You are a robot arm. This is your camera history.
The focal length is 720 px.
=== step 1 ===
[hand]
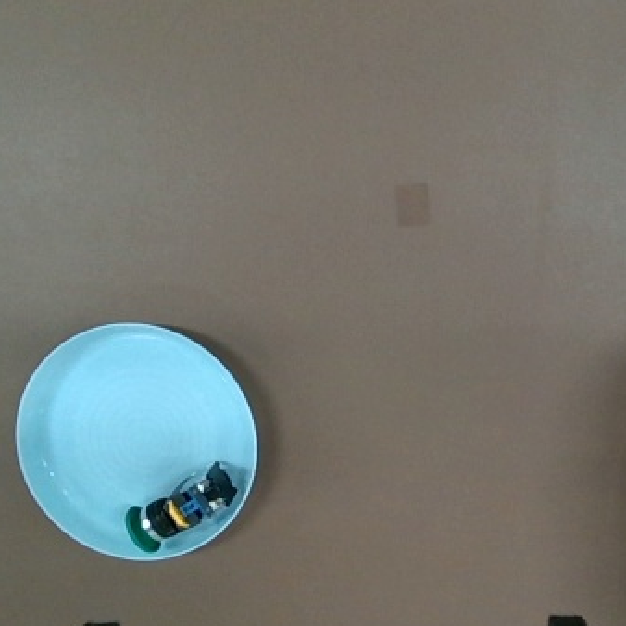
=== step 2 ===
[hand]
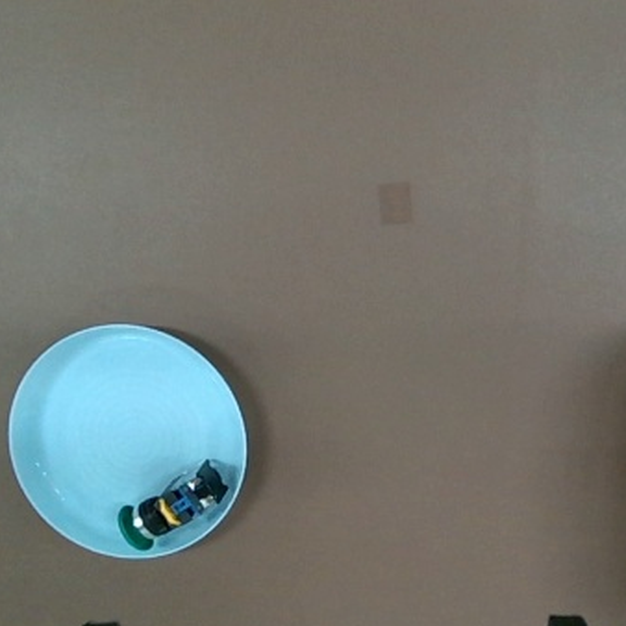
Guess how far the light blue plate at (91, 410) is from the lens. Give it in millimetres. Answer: approximately 562 millimeters
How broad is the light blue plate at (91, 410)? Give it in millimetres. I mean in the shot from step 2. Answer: approximately 186 millimeters
